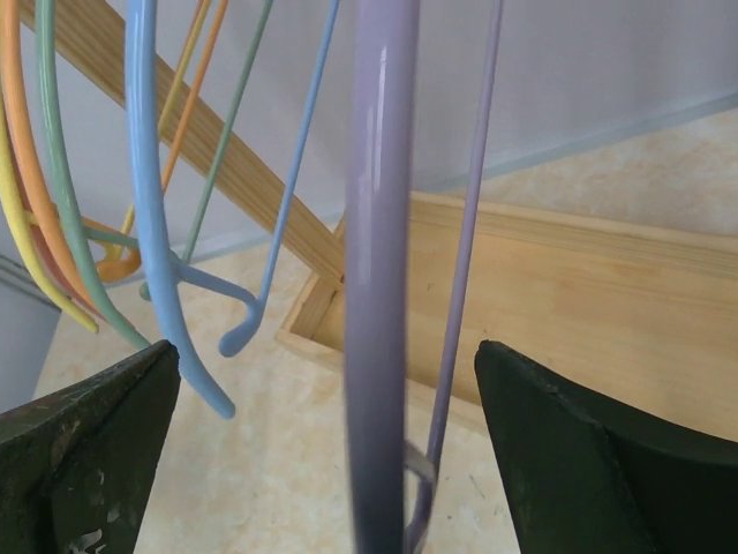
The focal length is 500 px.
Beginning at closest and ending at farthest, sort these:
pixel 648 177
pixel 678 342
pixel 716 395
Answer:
pixel 716 395
pixel 678 342
pixel 648 177

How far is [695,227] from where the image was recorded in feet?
1.702

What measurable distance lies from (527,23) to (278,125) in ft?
0.998

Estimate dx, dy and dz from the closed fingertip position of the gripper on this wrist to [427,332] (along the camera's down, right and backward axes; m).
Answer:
(0.042, 0.077, -0.424)

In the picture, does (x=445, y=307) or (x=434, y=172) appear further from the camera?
(x=434, y=172)

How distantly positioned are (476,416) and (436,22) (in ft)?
1.289

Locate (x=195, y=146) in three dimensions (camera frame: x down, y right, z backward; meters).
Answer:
(-0.112, -0.149, -0.420)

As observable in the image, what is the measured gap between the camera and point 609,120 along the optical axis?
24.16 inches

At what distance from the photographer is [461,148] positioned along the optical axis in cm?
65.4

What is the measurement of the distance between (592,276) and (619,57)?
23.9 centimetres

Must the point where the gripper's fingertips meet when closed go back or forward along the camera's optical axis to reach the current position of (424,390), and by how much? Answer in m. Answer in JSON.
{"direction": "forward", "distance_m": 0.347}

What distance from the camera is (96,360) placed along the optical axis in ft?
2.582

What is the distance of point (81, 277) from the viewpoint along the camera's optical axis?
0.253 metres

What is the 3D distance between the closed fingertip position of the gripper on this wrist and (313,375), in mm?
476

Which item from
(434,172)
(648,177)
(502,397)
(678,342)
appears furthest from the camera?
(434,172)

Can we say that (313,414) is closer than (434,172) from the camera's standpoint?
Yes

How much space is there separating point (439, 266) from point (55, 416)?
0.545 metres

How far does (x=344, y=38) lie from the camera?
0.529 meters

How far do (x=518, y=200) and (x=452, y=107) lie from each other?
13.7 cm

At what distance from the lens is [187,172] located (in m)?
0.684

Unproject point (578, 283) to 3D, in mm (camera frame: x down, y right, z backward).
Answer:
(7, 218, -531)

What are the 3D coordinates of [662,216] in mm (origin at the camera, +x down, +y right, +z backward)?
(-64, 309, -539)

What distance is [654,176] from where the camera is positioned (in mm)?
566

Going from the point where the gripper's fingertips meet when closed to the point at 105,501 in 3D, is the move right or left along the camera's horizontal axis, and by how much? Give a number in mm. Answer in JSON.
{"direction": "left", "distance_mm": 42}

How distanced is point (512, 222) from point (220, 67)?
37.1cm

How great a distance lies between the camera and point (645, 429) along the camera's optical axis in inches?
3.27

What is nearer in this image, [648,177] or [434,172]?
[648,177]
